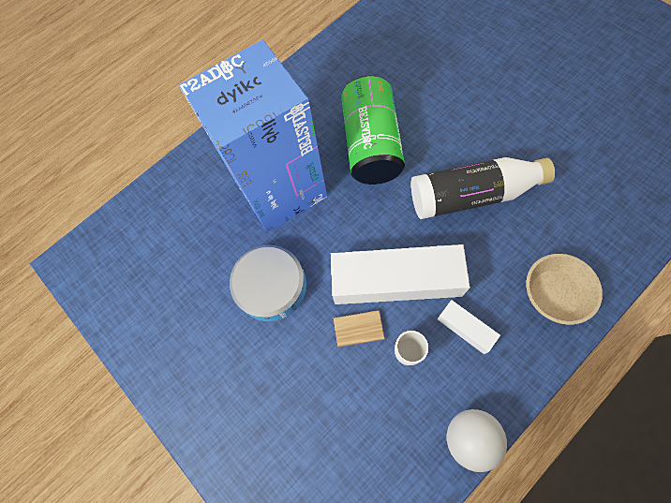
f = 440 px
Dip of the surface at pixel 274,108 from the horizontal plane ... 0°
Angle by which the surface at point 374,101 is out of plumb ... 81°
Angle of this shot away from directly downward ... 20°
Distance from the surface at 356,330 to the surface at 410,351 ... 0.06 m
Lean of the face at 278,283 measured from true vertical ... 90°
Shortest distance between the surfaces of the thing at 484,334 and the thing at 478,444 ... 0.06 m
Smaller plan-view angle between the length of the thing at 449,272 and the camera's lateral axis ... 3°
